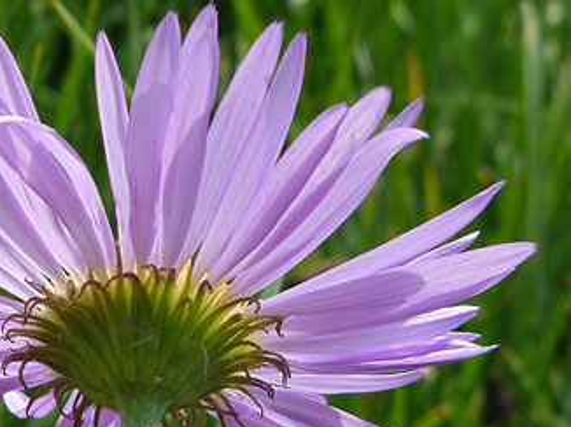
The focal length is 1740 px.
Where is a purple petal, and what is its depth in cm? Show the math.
Pixel: (405, 287)
Endpoints: (261, 312), (535, 249)
Apparent size = sqrt((535 - 261)^2 + (312 - 249)^2) = 281 px
Actual size: about 1.6 cm
Depth = focal length * actual size / apparent size = 1740 * 1.6 / 281 = 9.9 cm
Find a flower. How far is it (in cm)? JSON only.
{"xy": [160, 249], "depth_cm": 11.0}
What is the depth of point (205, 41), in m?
0.101
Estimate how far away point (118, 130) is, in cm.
10.6
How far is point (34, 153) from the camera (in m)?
0.104
